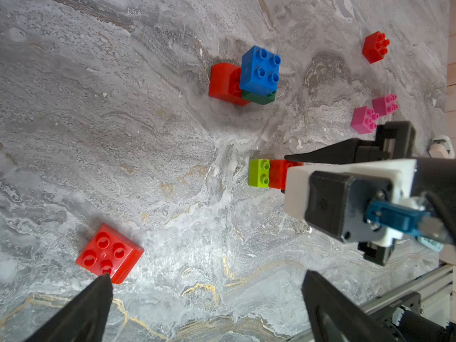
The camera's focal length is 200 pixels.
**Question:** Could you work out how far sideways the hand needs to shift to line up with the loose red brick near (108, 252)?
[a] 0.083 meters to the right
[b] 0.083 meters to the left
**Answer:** [b] 0.083 meters to the left

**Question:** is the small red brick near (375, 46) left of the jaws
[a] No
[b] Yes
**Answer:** [a] No

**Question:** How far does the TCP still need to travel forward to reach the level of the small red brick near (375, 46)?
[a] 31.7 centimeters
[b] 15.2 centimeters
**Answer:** [a] 31.7 centimeters

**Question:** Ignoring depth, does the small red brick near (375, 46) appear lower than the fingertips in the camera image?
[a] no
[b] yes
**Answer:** [a] no

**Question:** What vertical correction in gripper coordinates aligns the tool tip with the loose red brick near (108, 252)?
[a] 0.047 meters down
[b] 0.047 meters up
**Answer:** [a] 0.047 meters down

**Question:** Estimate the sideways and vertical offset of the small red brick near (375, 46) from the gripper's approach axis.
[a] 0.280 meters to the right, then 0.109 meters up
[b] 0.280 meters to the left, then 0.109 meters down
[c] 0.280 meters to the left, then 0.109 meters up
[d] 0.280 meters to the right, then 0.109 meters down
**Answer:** [a] 0.280 meters to the right, then 0.109 meters up

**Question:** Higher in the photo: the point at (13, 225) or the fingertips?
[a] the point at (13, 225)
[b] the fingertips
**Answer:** [a] the point at (13, 225)

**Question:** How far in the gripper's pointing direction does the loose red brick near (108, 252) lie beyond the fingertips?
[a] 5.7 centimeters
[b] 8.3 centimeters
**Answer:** [a] 5.7 centimeters

